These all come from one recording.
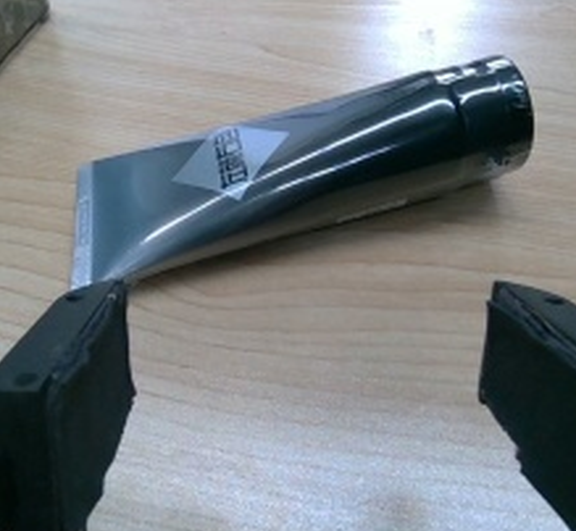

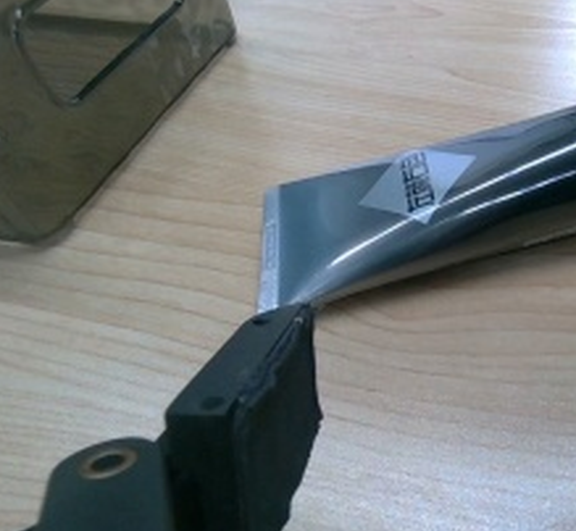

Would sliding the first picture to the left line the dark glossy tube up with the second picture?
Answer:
no
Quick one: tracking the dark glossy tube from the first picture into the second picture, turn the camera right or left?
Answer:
right
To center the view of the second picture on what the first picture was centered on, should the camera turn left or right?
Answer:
right
